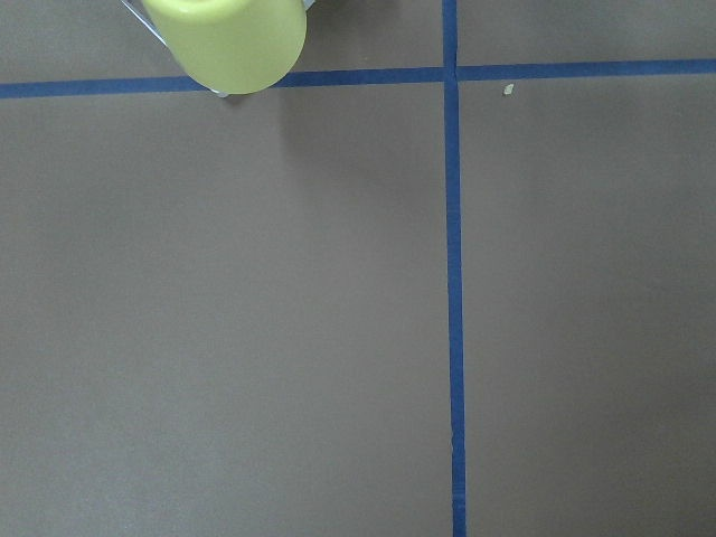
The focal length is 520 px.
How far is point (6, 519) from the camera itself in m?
0.39

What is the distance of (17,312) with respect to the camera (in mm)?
371

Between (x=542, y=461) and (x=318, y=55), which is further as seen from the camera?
(x=542, y=461)

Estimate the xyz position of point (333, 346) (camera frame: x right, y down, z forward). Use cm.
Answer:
(-1.8, 5.4, 37.3)

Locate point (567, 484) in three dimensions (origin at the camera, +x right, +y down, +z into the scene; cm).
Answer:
(15.4, 15.7, 38.2)

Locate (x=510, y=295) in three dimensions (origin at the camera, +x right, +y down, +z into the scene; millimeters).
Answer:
(108, 17, 370)

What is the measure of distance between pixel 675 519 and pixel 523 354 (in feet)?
0.57

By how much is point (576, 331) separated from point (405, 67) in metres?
0.22

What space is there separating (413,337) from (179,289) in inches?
6.68

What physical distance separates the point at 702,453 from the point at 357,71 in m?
0.37

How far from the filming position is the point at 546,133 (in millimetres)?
360

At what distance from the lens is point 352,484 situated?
382mm

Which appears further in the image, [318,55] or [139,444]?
[139,444]

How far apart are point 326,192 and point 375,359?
0.12 metres

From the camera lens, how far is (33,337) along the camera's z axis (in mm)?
372

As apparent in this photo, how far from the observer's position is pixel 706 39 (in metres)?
0.35

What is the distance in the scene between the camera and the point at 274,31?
241 mm

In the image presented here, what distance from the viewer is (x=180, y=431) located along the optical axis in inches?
14.91

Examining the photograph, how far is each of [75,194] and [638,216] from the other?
1.294 ft

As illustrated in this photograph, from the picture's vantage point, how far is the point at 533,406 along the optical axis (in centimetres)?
37.7
